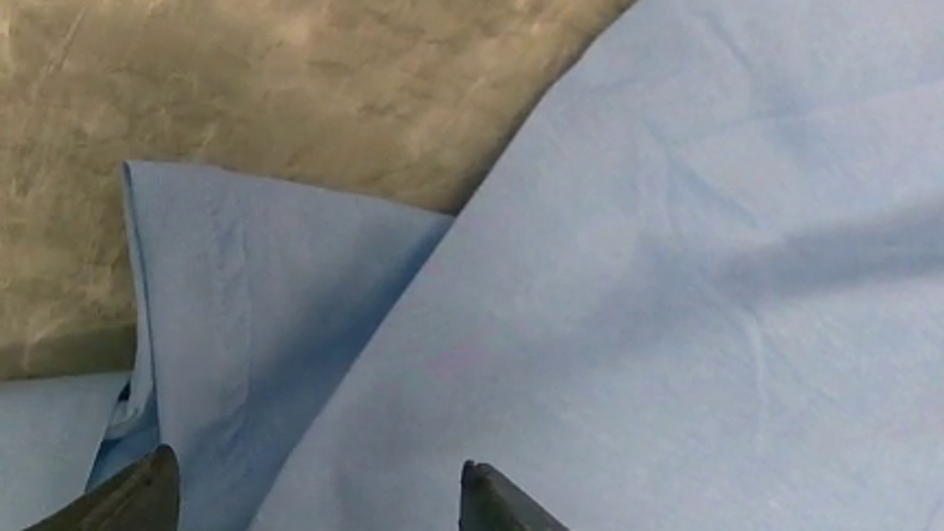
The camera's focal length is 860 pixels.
[request] L/R offset to the cloth at (x=735, y=309) from the tips, in inches? Just the number. Use signs: + is right.
[reply] 4.1
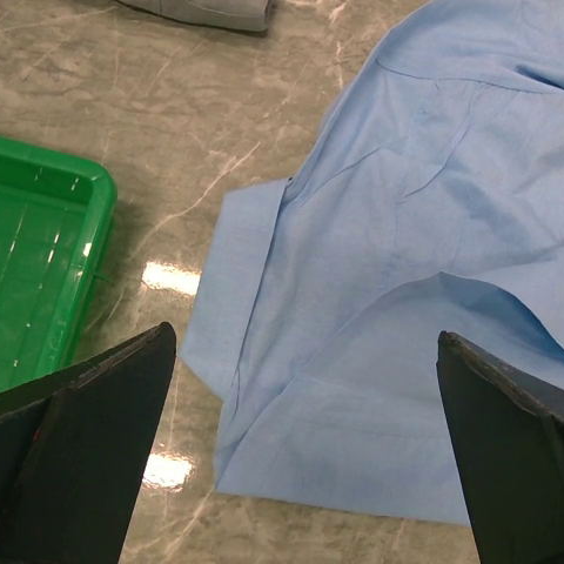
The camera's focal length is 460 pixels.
[request] L/R offset to the cloth at (x=495, y=190) from the tips, in inches? Just the number. Positive means right.
[reply] 5.7
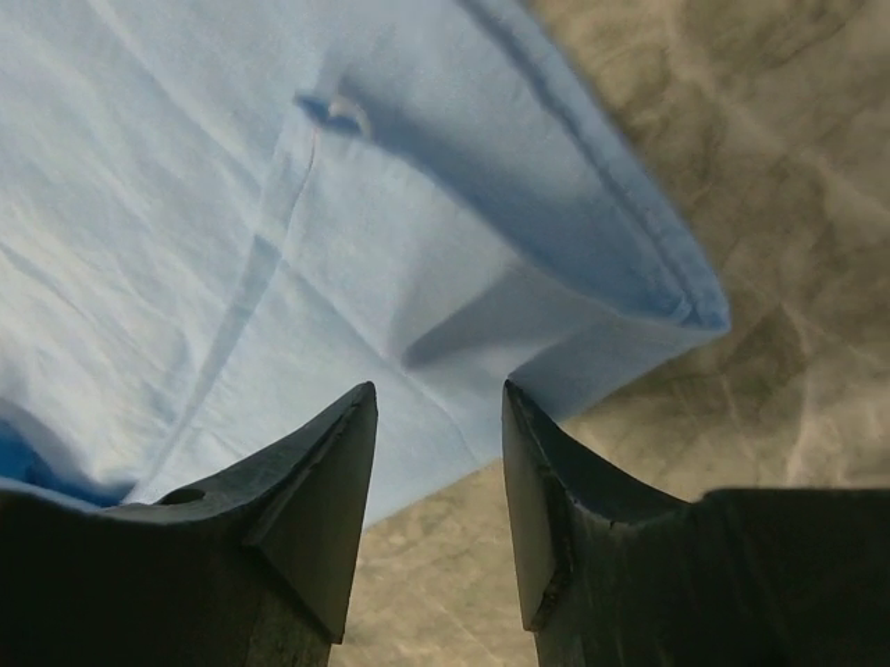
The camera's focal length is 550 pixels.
[request] L/R offset to the blue fabric at (x=273, y=204) from the tips, in inches? Just the number. Positive means right.
[reply] -1.8
